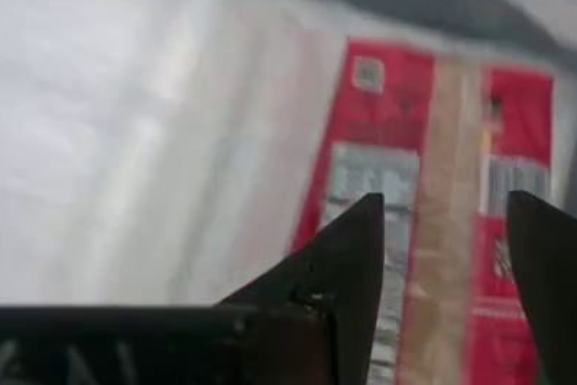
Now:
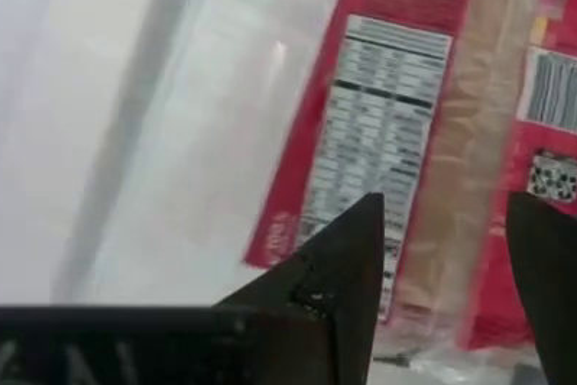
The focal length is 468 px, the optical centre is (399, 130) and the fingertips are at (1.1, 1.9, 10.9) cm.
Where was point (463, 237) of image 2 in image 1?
[449, 322]
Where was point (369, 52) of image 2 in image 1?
[353, 172]
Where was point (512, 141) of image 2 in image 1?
[478, 232]
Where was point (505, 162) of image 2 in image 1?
[475, 251]
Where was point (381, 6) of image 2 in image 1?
[359, 135]
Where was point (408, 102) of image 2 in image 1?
[390, 209]
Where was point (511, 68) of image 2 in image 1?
[468, 173]
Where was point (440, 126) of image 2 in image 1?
[419, 226]
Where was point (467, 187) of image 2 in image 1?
[447, 276]
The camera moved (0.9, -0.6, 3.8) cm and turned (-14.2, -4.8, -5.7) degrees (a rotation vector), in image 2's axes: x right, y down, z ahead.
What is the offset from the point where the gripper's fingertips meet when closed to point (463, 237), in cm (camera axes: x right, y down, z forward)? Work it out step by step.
Match in image 1: (449, 322)
Lens distortion: small
With the camera's turn undone = (449, 322) rotated by (14.2, 4.8, 5.7) degrees = (472, 204)
Disparity in y = 204 - 237 = -33 px
Pixels from centre = 204 - 130 = 74 px
Depth = (focal length * move down - pixels from centre * move ahead) / disparity = (468 * (-0.6) - 74 * 3.8) / (-33) = (-280.8 - 281.2) / (-33) = -562 / (-33) = 17.0 cm
Right of the camera = (x - centre x) * depth / focal length = (463 - 399) * 17.0 / 468 = 2.3 cm
Down from the camera = (y - centre y) * depth / focal length = (237 - 130) * 17.0 / 468 = 3.9 cm
From the fingertips = (right, down, depth) - fingertips = (2.3, 3.9, 17.0) - (1.1, 1.9, 10.9) = (1.2, 2.0, 6.1) cm
If I closed now, would that point be between the fingertips? no
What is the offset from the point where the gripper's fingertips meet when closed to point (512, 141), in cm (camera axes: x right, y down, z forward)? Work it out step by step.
Match in image 1: (478, 232)
Lens distortion: small, but the point shifts too little to triangulate reliably
Estimated depth ≈ 16.9 cm
Right of the camera = (x - centre x) * depth / focal length = (512 - 399) * 16.9 / 468 = 4.1 cm
Down from the camera = (y - centre y) * depth / focal length = (141 - 130) * 16.9 / 468 = 0.4 cm
From the fingertips = (right, down, depth) - fingertips = (4.1, 0.4, 16.9) - (1.1, 1.9, 10.9) = (3.0, -1.5, 6.0) cm
If I closed now, would that point be between the fingertips? no
